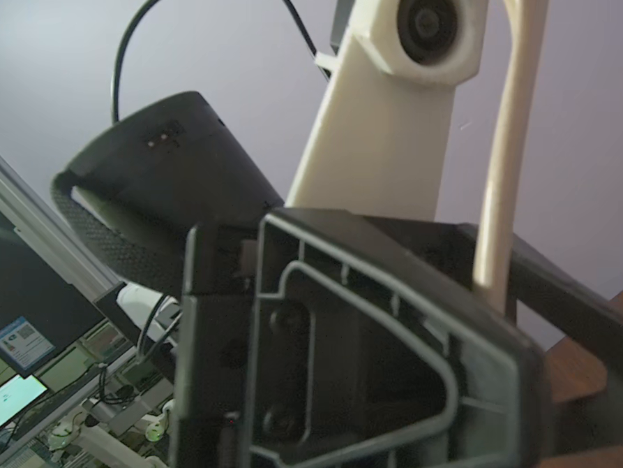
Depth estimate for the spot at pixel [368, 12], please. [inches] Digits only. 5.3
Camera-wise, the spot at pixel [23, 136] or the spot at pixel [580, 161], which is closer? spot at pixel [580, 161]
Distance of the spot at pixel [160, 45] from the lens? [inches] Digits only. 28.3
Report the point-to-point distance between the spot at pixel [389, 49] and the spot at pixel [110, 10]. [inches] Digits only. 27.0
